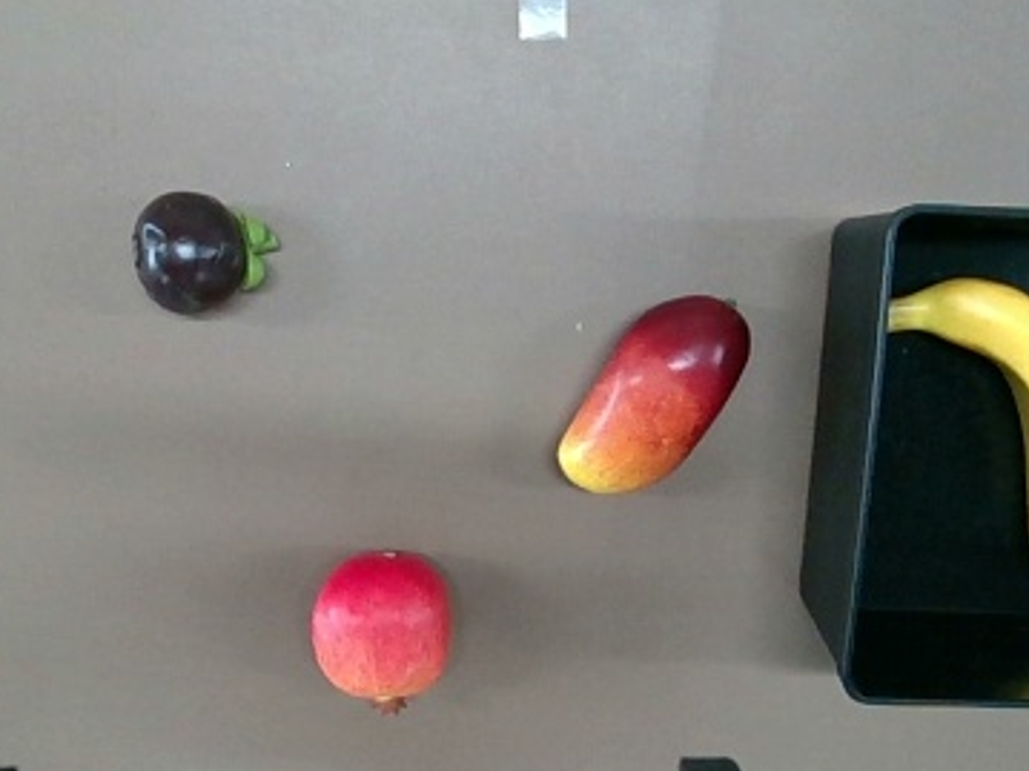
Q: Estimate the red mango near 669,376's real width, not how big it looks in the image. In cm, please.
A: Somewhere near 5.9 cm.
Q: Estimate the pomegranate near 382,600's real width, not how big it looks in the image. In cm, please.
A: Somewhere near 7.4 cm.
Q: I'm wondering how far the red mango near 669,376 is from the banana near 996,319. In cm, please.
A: Just about 17.4 cm.
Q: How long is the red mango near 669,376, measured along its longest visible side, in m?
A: My estimate is 0.115 m.
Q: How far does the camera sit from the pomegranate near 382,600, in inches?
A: It's 22.6 in away.
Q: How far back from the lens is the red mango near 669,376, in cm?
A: The camera is 55.6 cm from the red mango near 669,376.
